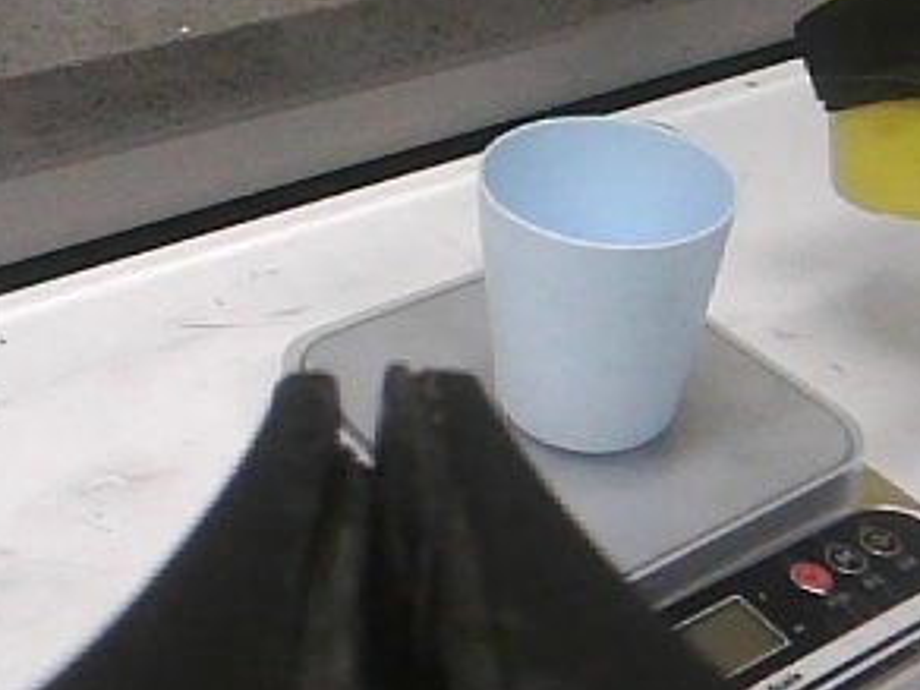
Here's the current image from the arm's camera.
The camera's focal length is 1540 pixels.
Input: If we moved the cup instead of the camera, which way sideways would it need to go to be horizontally centred in the photo?
Output: left
Input: Seen in the photo, is the scale near (814, 581) positioned left or right of the cup?
Output: right
Input: Ignoring left and right, is the scale near (814, 581) up or down from the cup in the picture?
Output: down
Input: Is the cup thinner than 5.3in across?
Output: yes
